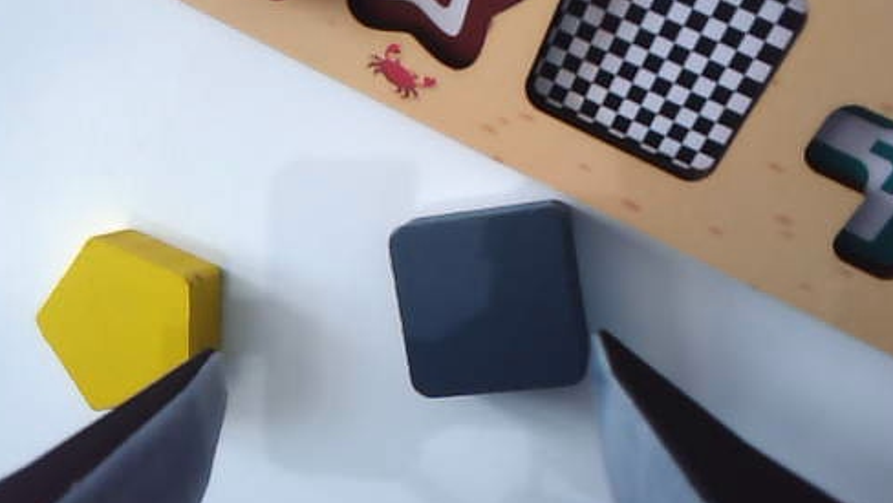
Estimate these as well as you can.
After a 5 cm push forward along its pointing axis, is the end effector still shy of the yellow pentagon at (130, 317)? Answer: no
Tell me the along-axis distance from the gripper's tips to the cube at (493, 299). Answer: approx. 1.1 cm
left or right of the jaws: the yellow pentagon at (130, 317) Answer: left
how far is the cube at (493, 299) off the gripper centerline, left or right? Answer: right by 1.5 cm
